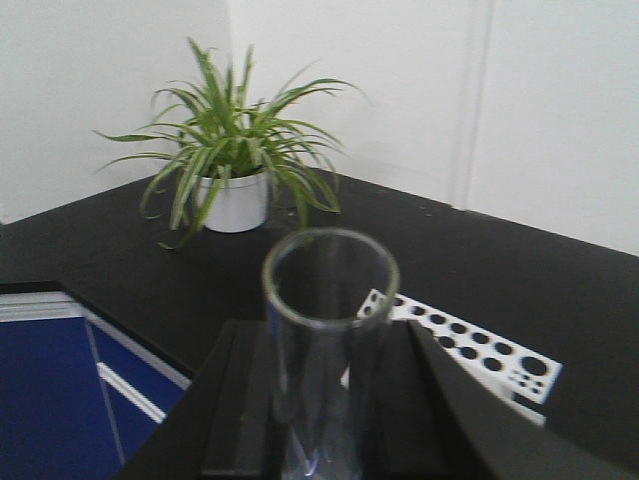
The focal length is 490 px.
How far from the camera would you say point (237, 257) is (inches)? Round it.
37 in
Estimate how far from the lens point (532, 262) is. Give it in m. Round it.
0.93 m
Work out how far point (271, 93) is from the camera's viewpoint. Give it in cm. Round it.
138 cm
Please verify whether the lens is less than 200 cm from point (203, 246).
Yes
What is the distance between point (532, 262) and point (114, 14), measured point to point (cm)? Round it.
103 cm
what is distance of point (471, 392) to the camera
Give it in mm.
84 mm
